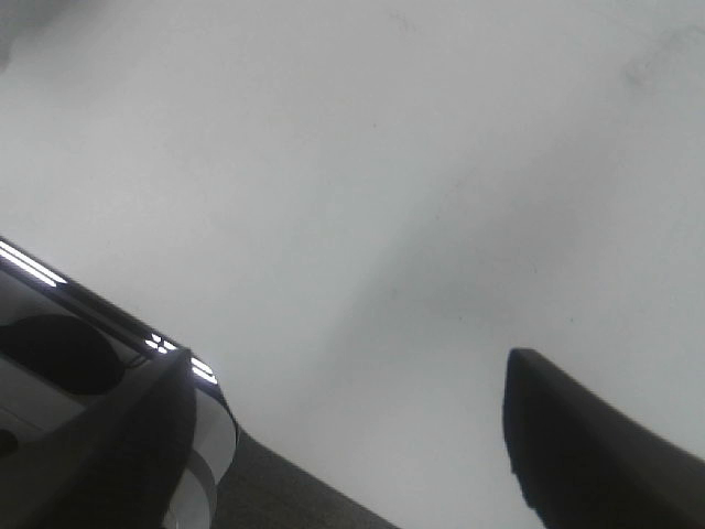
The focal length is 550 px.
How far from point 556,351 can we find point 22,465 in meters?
0.303

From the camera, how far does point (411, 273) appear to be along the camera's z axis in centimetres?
31.7

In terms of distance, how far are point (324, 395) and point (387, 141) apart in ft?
0.490

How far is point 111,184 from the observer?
30.3 centimetres

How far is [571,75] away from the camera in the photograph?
32.3 centimetres

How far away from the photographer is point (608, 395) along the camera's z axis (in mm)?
328

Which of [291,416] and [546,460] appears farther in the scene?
[291,416]

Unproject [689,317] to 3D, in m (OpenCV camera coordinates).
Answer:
(0.201, 0.045, 0.332)

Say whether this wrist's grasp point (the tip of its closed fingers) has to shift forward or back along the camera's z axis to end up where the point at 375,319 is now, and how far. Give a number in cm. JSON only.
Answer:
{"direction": "forward", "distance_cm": 19.5}

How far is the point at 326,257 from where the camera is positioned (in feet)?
1.026

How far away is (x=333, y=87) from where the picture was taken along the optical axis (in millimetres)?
311

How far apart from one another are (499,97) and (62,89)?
24.3 cm

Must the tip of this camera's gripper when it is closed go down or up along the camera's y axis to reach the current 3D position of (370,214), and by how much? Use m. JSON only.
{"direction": "up", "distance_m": 0.048}

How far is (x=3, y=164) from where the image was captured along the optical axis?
298 millimetres

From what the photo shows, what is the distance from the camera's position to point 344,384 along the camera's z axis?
315 millimetres

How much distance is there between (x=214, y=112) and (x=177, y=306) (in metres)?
0.110

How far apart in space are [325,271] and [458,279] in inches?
3.05

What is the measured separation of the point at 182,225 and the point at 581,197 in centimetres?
23.0

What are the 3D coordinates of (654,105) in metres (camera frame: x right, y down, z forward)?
(0.178, -0.081, 0.328)

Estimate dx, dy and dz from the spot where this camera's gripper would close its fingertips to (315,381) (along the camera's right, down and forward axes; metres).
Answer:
(-0.021, 0.048, 0.194)

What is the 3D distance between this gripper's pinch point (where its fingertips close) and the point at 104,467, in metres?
0.056

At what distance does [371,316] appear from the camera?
315 millimetres

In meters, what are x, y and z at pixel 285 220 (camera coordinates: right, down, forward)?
(-0.038, -0.013, 0.310)

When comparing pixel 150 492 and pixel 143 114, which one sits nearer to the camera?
pixel 150 492

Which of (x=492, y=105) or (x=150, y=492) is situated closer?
(x=150, y=492)
